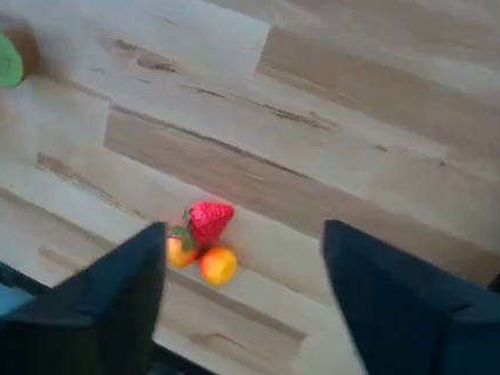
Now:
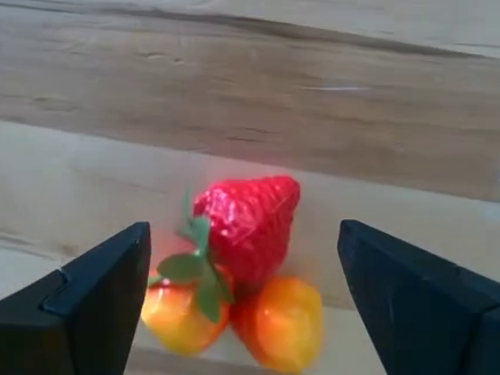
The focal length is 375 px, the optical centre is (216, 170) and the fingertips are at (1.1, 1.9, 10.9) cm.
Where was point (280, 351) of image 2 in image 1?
[209, 273]
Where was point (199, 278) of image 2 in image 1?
[183, 236]
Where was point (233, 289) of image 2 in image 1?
[200, 246]
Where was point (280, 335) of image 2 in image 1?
[210, 267]
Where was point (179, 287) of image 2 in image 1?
[176, 238]
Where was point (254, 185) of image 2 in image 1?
[215, 206]
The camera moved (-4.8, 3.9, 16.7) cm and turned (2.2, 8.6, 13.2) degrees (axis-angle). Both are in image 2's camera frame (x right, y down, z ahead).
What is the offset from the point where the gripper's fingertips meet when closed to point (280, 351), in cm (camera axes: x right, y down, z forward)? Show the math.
Same point in image 1: (209, 273)
Lens distortion: small
With the camera's turn undone = (209, 273) rotated by (-2.2, -8.6, -13.2) degrees = (178, 295)
Parallax in x = 178 − 280 = -102 px
Pixels from centre = 178 − 216 = -38 px
Depth = (focal length × move right − pixels from centre × move ahead) / parallax = (375 × (-4.8) − (-38) × 16.7) / (-102) = (-1800 − (-634.6)) / (-102) = -1165.4 / (-102) = 11.4 cm
Right of the camera = (x − centre x) × depth / focal length = (280 − 216) × 11.4 / 375 = 1.9 cm
Down from the camera = (y − centre y) × depth / focal length = (351 − 170) × 11.4 / 375 = 5.5 cm
Offset = (right, down, depth) − fingertips = (1.9, 5.5, 11.4) − (1.1, 1.9, 10.9) = (0.8, 3.6, 0.5) cm
Between the fingers? no
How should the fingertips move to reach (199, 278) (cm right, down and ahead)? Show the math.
Same point in image 1: (183, 236)
Lens distortion: small
With the camera's turn undone = (183, 236) rotated by (-2.2, -8.6, -13.2) degrees = (143, 265)
Parallax in x = 143 − 199 = -56 px
Pixels from centre = 143 − 216 = -73 px
Depth = (focal length × move right − pixels from centre × move ahead) / parallax = (375 × (-4.8) − (-73) × 16.7) / (-56) = (-1800 − (-1219.1)) / (-56) = -580.9 / (-56) = 10.4 cm
Right of the camera = (x − centre x) × depth / focal length = (199 − 216) × 10.4 / 375 = -0.5 cm
Down from the camera = (y − centre y) × depth / focal length = (278 − 170) × 10.4 / 375 = 3.0 cm
Offset = (right, down, depth) − fingertips = (-0.5, 3.0, 10.4) − (1.1, 1.9, 10.9) = (-1.6, 1.1, -0.5) cm
Between the fingers? yes
